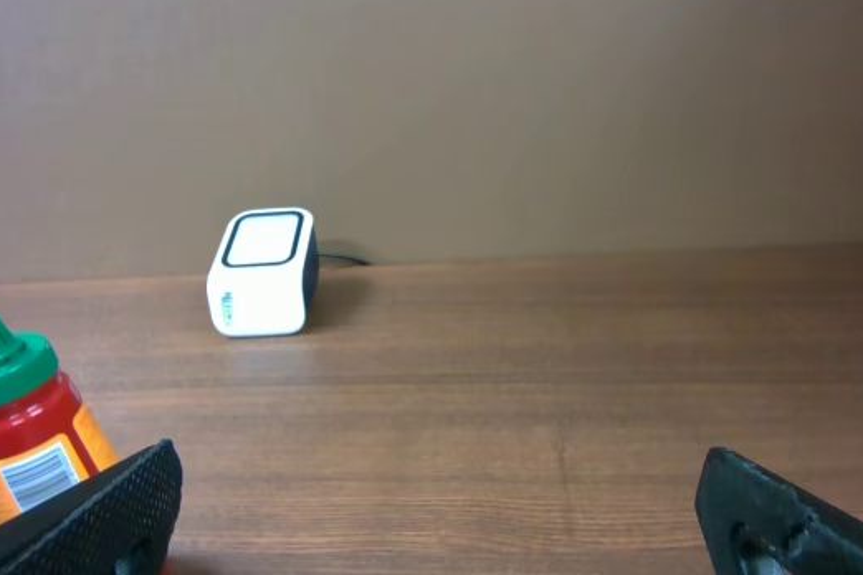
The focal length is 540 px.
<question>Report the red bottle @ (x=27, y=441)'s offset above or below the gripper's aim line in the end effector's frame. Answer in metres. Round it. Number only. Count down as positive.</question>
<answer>0.07</answer>
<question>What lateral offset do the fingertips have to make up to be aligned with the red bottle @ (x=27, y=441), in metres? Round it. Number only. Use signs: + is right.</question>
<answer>-0.16</answer>
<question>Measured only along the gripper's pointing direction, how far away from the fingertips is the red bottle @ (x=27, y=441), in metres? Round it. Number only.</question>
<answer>0.09</answer>
